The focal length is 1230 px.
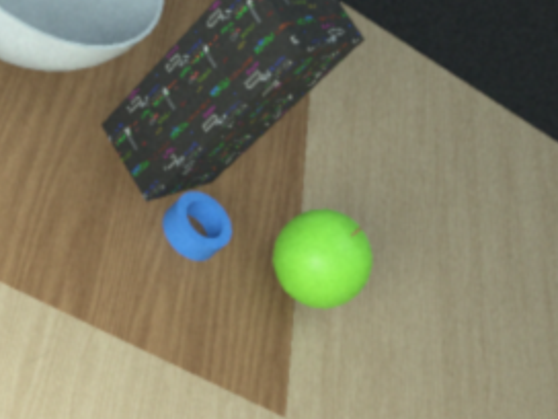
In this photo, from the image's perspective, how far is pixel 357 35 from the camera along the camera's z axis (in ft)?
2.740

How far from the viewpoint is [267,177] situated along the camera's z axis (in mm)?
1003

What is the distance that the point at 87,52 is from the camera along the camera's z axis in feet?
2.731

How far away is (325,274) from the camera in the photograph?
0.899 m

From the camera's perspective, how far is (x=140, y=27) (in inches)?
35.51

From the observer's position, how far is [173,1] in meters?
1.051
